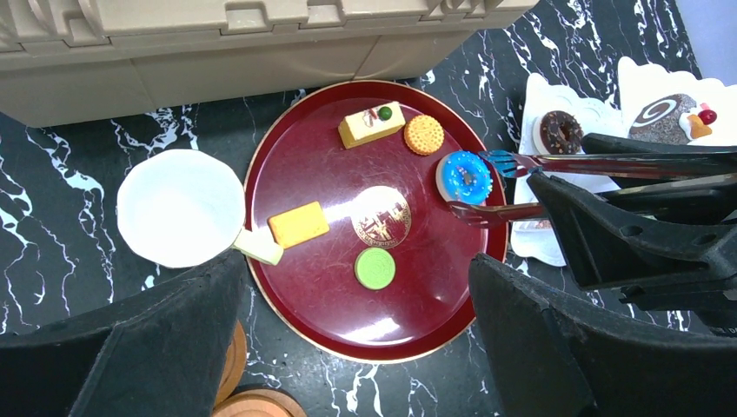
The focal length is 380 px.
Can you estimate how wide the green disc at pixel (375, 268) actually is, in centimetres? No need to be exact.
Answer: 5 cm.
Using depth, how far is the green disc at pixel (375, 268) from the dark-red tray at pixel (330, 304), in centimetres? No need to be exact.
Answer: 6 cm.
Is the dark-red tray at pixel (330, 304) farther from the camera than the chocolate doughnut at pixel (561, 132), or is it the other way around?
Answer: The chocolate doughnut.
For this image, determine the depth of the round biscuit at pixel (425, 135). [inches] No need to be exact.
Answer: 17 in.
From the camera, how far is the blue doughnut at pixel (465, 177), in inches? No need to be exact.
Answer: 17 in.
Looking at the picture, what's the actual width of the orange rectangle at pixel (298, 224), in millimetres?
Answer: 33 mm.
